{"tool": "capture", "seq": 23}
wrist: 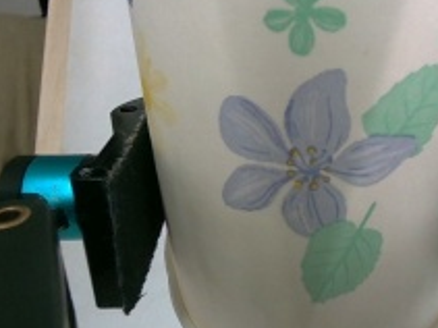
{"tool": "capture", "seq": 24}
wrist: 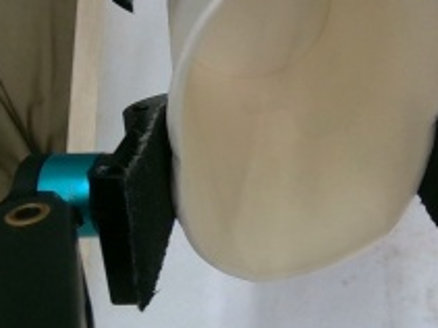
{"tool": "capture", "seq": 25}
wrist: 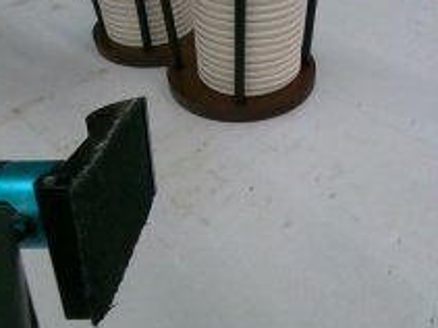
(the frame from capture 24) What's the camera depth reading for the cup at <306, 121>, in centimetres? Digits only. 12.8
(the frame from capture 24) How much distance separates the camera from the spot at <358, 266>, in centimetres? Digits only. 21.7
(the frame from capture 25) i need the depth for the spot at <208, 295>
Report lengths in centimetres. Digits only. 20.4
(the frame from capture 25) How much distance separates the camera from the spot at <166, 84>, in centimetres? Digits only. 33.6
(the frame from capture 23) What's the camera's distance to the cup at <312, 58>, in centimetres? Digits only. 6.2
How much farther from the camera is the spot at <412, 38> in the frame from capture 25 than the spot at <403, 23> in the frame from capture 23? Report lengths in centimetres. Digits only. 30.1
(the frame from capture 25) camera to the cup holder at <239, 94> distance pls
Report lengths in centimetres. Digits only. 28.7
